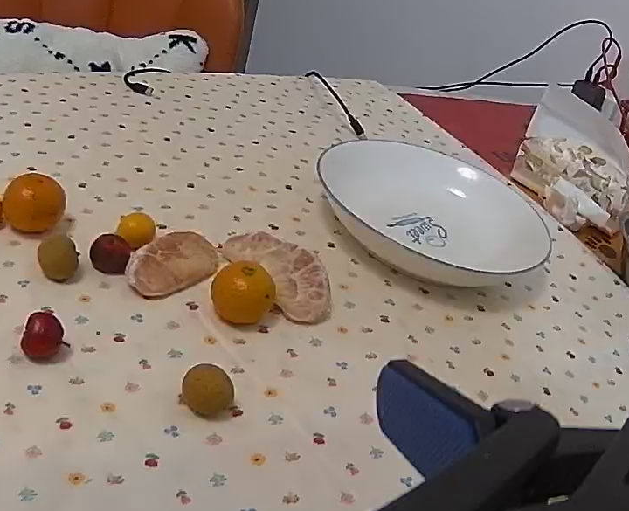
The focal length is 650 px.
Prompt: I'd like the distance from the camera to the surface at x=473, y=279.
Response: It's 46 cm away.

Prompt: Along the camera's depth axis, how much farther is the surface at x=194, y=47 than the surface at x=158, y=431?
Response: Something like 72 cm.

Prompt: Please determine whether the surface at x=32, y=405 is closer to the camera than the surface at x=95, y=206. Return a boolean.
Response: true

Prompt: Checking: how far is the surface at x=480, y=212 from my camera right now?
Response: About 59 cm from the camera.

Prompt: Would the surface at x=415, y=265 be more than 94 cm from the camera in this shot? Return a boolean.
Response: false

